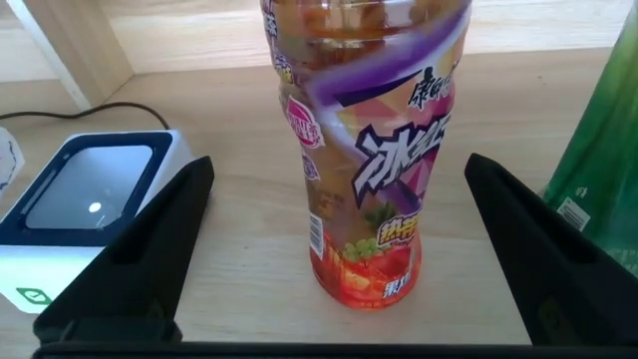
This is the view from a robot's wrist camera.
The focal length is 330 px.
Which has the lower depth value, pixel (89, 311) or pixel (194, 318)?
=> pixel (89, 311)
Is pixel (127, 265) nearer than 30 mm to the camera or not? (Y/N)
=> N
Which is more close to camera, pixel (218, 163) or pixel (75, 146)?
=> pixel (75, 146)
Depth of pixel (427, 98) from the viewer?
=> 98 mm
